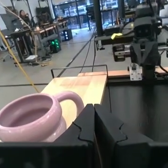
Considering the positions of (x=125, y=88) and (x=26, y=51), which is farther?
(x=26, y=51)

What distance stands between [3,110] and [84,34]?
572.8 centimetres

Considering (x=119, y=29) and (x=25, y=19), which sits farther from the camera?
(x=25, y=19)

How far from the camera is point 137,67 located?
32.56 inches

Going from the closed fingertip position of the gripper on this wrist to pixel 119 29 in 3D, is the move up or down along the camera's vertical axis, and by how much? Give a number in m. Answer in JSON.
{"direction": "up", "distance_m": 0.426}

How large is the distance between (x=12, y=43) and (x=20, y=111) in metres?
5.495

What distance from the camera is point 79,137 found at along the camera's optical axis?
2.39 inches

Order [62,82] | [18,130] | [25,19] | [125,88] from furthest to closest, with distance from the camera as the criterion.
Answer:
[25,19] → [125,88] → [62,82] → [18,130]

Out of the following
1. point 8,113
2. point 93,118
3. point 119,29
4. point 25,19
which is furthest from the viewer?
point 25,19

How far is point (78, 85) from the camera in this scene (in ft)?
1.562

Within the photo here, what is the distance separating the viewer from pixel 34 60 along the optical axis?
4601mm

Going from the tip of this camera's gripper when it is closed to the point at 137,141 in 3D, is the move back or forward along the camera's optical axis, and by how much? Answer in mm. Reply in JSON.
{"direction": "back", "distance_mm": 52}

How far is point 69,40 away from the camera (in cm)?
588.2

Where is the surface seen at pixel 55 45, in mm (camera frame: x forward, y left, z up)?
(5164, 986, 1320)

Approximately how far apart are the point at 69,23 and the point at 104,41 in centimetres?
474.9

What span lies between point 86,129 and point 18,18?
5.232 m

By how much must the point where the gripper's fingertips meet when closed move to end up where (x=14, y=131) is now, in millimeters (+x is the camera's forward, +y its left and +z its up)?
(49, 81, -31)

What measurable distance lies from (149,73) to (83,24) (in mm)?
5255

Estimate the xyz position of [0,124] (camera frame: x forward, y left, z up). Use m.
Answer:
(0.178, 0.100, -0.049)

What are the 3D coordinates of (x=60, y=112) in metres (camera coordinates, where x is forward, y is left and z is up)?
(0.188, 0.029, -0.036)

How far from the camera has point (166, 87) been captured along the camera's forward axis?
0.647 metres

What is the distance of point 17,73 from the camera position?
12.859 ft

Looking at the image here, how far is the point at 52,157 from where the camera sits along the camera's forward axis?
1.39 inches

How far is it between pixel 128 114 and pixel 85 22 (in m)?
5.445

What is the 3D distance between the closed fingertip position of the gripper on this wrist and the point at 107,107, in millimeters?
489

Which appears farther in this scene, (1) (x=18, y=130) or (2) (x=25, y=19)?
(2) (x=25, y=19)

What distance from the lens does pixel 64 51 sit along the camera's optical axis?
5.192 metres
